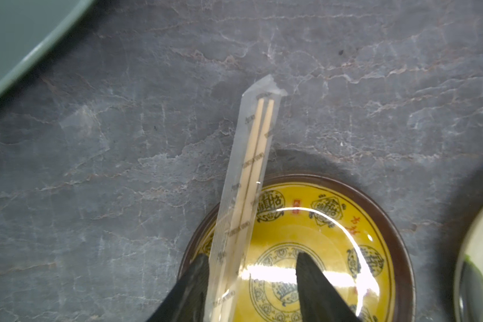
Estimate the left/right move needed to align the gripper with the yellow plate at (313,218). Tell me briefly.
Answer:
Maybe 1.7in to the right.
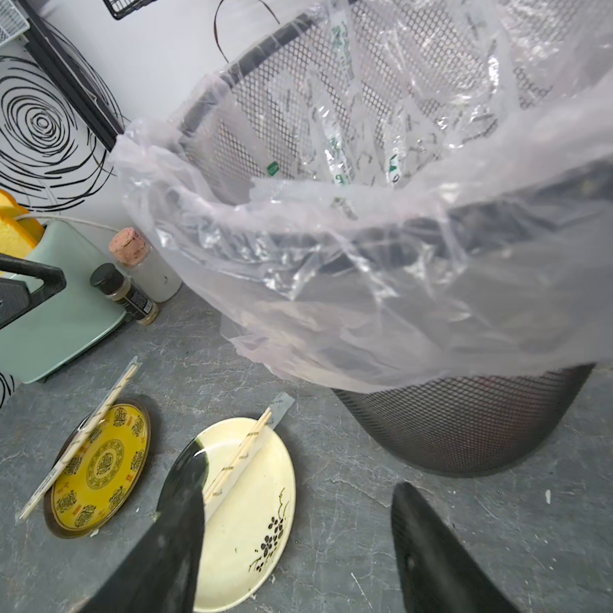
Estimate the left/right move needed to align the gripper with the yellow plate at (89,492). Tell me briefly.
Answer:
Maybe 9.8in to the left.
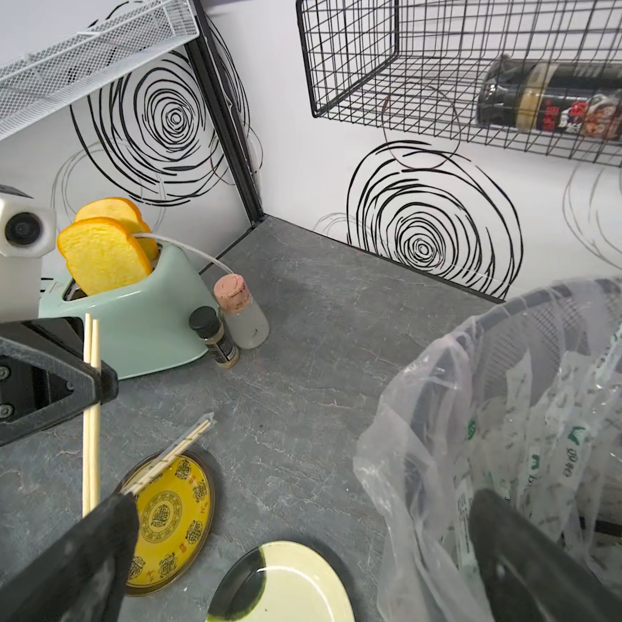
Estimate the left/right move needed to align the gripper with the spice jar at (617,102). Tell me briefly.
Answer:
Maybe 7.1in to the right.
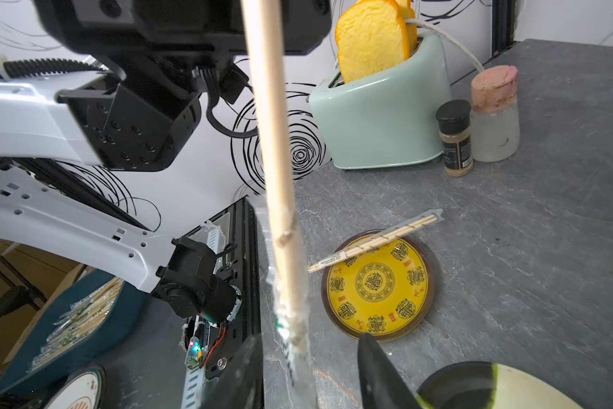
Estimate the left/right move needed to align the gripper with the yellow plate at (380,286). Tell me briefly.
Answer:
Maybe 3.7in to the right.
